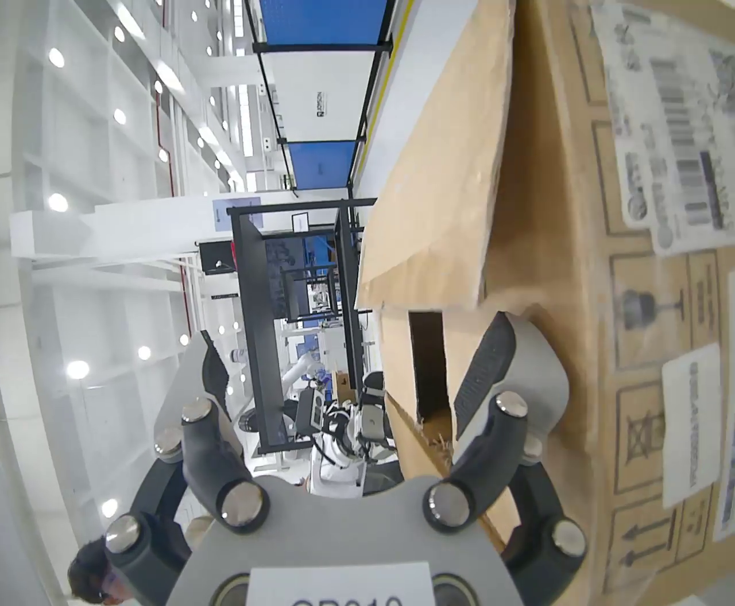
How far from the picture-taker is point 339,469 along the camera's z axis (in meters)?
0.52

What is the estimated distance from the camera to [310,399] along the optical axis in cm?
44.6

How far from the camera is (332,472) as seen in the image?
52.8cm

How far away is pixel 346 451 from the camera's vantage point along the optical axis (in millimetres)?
481

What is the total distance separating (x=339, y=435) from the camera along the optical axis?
485 millimetres
